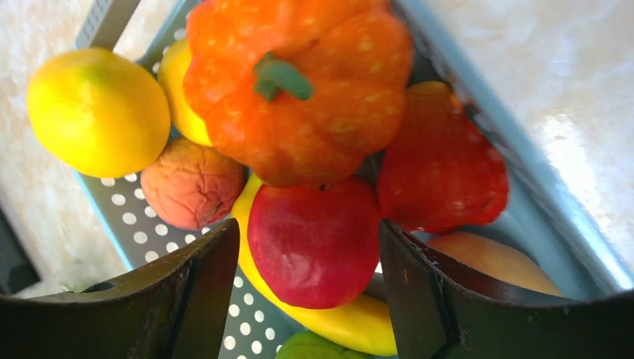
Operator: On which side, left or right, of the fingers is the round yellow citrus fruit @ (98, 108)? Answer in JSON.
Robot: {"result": "left"}
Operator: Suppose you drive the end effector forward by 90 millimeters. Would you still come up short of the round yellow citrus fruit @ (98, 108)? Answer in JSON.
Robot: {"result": false}
